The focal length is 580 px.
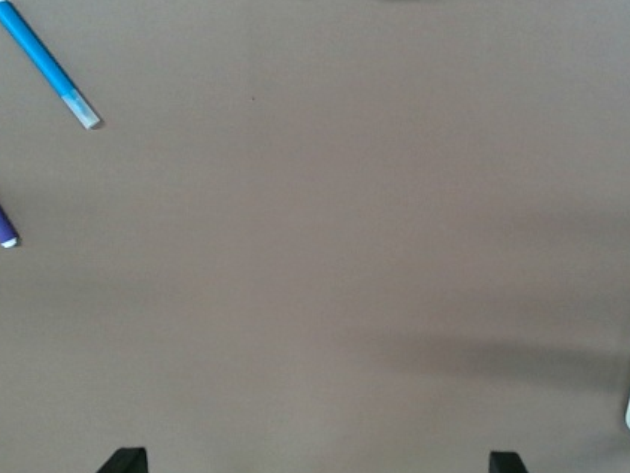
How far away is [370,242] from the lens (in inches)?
23.16

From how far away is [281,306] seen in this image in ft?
2.030

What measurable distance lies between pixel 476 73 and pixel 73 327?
497mm

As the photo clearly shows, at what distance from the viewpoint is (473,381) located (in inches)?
24.61

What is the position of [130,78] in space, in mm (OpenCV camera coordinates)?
(-172, -148, 561)

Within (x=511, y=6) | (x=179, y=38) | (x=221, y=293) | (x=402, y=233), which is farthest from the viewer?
(x=221, y=293)

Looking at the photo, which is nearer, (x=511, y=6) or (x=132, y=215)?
(x=511, y=6)

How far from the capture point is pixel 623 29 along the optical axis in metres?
0.505

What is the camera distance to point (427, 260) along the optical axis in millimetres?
588

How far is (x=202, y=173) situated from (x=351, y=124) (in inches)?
6.10

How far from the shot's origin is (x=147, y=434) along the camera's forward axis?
68.3 cm

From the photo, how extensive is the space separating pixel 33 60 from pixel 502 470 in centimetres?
56.7

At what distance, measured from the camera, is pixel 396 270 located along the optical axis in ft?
1.951

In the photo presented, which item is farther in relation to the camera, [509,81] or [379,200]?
[379,200]

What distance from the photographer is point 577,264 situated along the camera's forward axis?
575mm

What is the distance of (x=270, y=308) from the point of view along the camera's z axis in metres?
0.620

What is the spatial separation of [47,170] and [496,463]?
1.862 feet

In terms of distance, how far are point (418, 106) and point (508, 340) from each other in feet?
0.880

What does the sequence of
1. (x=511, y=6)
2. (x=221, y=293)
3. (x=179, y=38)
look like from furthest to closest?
(x=221, y=293) > (x=179, y=38) > (x=511, y=6)

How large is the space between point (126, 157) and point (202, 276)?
141 millimetres

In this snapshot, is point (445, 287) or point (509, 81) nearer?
point (509, 81)

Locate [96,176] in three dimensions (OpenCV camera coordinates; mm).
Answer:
(-216, -59, 594)

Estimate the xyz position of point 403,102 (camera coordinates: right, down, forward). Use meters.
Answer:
(0.084, -0.127, 0.544)
